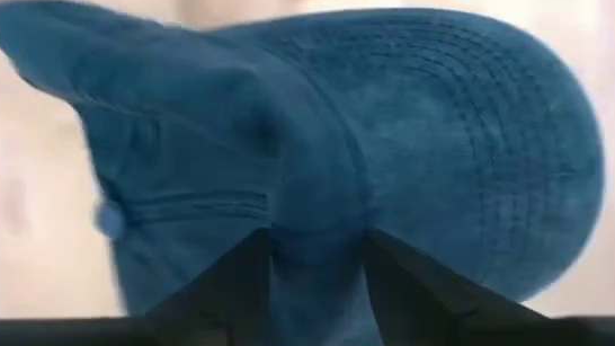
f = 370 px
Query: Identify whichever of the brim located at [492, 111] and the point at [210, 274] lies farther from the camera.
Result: brim located at [492, 111]
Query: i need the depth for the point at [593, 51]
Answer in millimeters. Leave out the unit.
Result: 156
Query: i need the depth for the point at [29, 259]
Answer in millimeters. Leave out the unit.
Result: 171
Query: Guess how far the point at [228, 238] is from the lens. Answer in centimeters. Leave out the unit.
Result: 12.4
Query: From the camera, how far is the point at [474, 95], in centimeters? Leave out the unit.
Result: 12.1
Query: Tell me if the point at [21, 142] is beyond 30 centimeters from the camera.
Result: no
